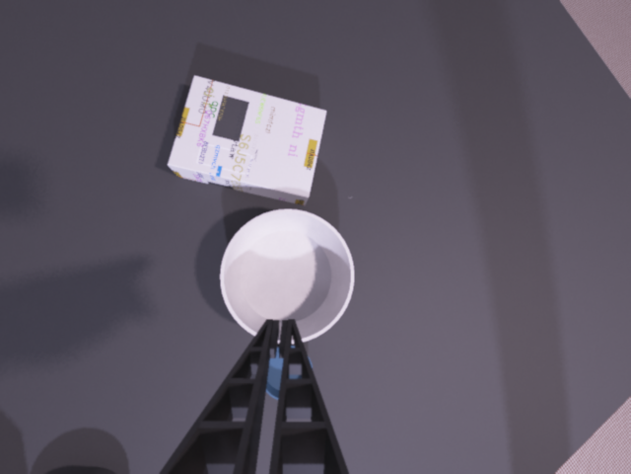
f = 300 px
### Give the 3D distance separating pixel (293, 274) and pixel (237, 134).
Approx. 12.9 cm.

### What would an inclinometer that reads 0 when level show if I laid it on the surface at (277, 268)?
Approx. 0°.

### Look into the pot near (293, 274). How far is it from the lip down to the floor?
Approx. 3.9 cm.

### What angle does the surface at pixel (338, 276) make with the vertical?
Approx. 17°.

